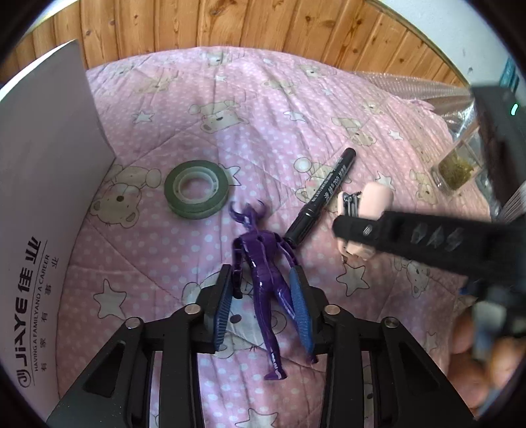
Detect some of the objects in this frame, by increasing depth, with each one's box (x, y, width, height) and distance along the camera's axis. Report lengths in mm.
purple toy figure: [229, 201, 69, 179], 118 mm
green tape roll: [164, 160, 65, 59], 138 mm
black marker pen: [284, 148, 72, 100], 145 mm

